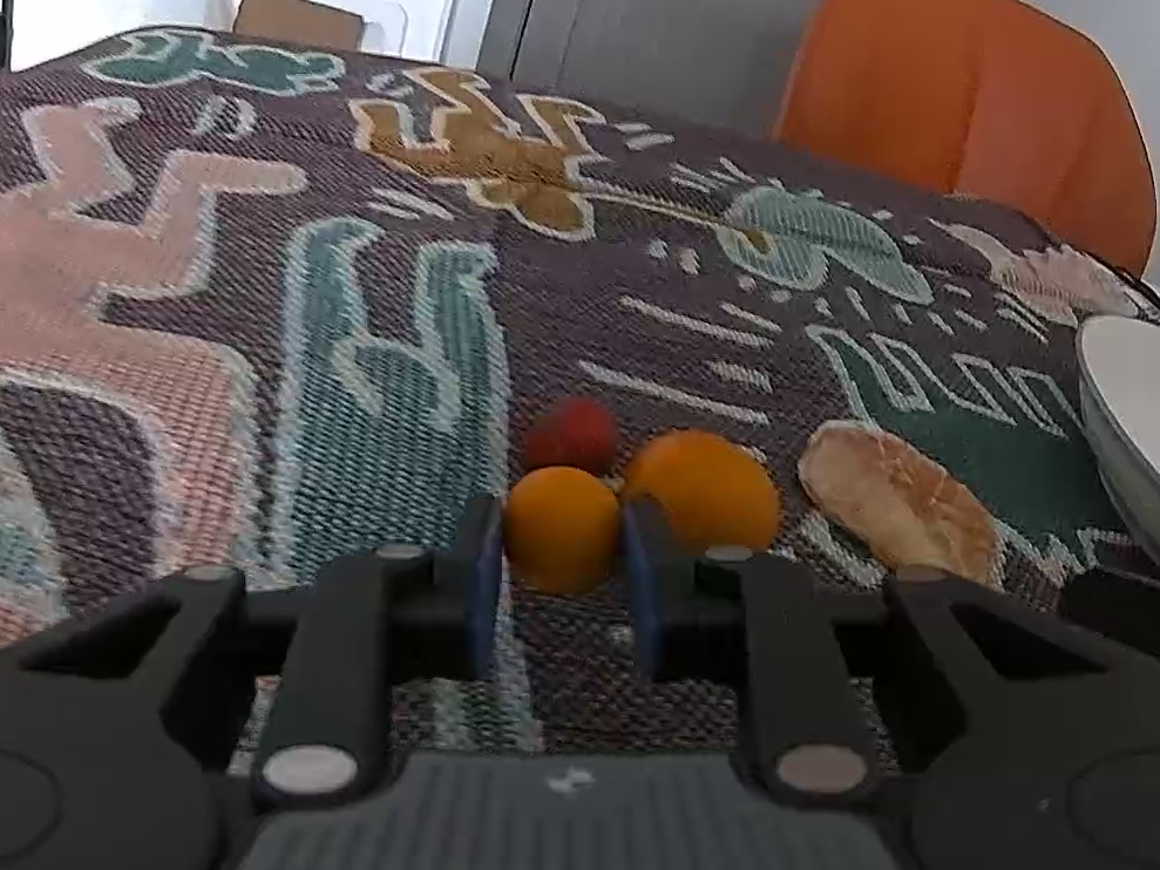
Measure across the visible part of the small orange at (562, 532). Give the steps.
True size ≈ 2.1 cm
Opposite edges: (562, 466), (562, 596)
Size in the image = 596 - 466 = 130 px
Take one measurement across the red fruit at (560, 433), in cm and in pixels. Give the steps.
True size ≈ 2.3 cm
Opposite edges: (525, 430), (620, 438)
Size in the image = √((620 - 525)² + (438 - 430)²) = 95 px
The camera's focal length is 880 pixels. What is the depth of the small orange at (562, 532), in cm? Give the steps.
Depth = focal length · true size / size in the image = 880 · 2.1 / 130 = 14.2 cm
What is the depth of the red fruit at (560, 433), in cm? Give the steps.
Depth = focal length · true size / size in the image = 880 · 2.3 / 95 = 21.3 cm
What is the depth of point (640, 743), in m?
0.160
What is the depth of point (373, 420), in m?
0.216
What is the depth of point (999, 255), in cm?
46.4
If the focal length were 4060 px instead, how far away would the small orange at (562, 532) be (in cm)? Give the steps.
Depth = focal length · true size / size in the image = 4060 · 2.1 / 130 = 65.6 cm
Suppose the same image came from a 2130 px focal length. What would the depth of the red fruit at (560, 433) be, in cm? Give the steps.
Depth = focal length · true size / size in the image = 2130 · 2.3 / 95 = 51.6 cm
